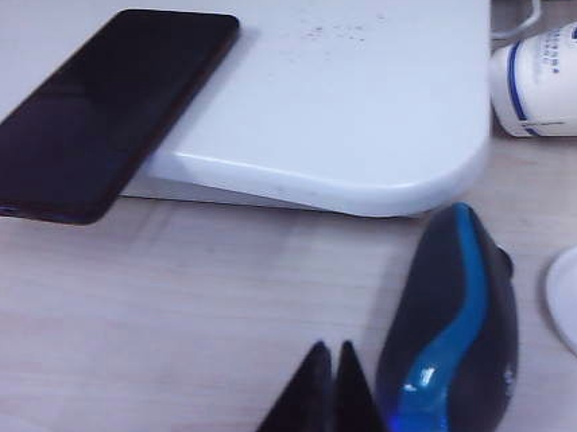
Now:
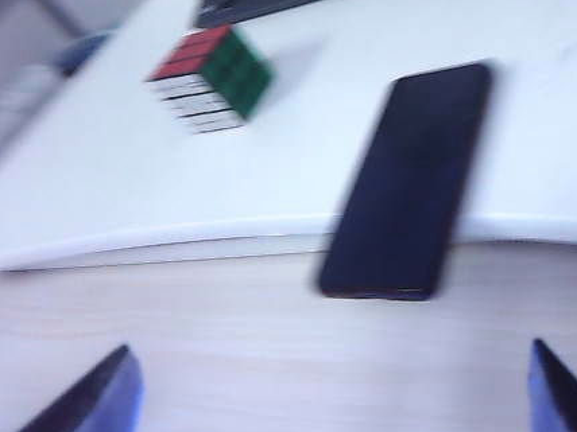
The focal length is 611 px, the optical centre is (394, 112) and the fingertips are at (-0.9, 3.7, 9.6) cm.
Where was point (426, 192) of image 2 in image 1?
[124, 118]
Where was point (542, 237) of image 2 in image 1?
[237, 189]
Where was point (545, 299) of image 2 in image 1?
[229, 264]
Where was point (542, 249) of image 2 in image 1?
[236, 214]
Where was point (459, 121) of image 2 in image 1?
[187, 60]
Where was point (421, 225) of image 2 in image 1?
[106, 148]
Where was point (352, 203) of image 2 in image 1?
[25, 114]
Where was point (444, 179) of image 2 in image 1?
[150, 109]
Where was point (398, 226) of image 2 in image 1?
[76, 145]
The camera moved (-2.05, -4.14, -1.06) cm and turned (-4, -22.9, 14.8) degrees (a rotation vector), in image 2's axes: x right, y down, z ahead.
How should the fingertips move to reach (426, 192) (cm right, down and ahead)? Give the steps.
Same point in image 1: (124, 118)
Lens distortion: small
Corrected for the turn = (124, 118) rotated by (4, 22.9, -14.8) degrees = (386, 109)
Parallax in y = 109 - 192 = -83 px
Pixels from centre = 109 - 112 = -3 px
Depth = (focal length × move down - pixels from centre × move ahead) / parallax = (611 × (-4.14) - (-3) × (-1.06)) / (-83) = (-2529.54 - 3.18) / (-83) = -2532.72 / (-83) = 30.5 cm
Right of the camera = (x - centre x) × depth / focal length = (426 - 394) × 30.5 / 611 = 1.6 cm
Down from the camera = (y - centre y) × depth / focal length = (192 - 112) × 30.5 / 611 = 4.0 cm
From the fingertips = (right, down, depth) - fingertips = (1.6, 4.0, 30.5) - (-0.9, 3.7, 9.6) = (2.5, 0.3, 20.9) cm
Would closing now pinch that exact spot? no
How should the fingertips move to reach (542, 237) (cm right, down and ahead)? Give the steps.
Same point in image 1: (237, 189)
Lens distortion: small
Corrected for the turn = (237, 189) rotated by (4, 22.9, -14.8) degrees = (502, 150)
Parallax in y = 150 - 237 = -87 px
Pixels from centre = 150 - 112 = 38 px
Depth = (focal length × move down - pixels from centre × move ahead) / parallax = (611 × (-4.14) - 38 × (-1.06)) / (-87) = (-2529.54 - (-40.28)) / (-87) = -2489.26 / (-87) = 28.6 cm
Right of the camera = (x - centre x) × depth / focal length = (542 - 394) × 28.6 / 611 = 6.9 cm
Down from the camera = (y - centre y) × depth / focal length = (237 - 112) × 28.6 / 611 = 5.9 cm
From the fingertips = (right, down, depth) - fingertips = (6.9, 5.9, 28.6) - (-0.9, 3.7, 9.6) = (7.8, 2.2, 19.0) cm
Would closing now pinch that exact spot? no
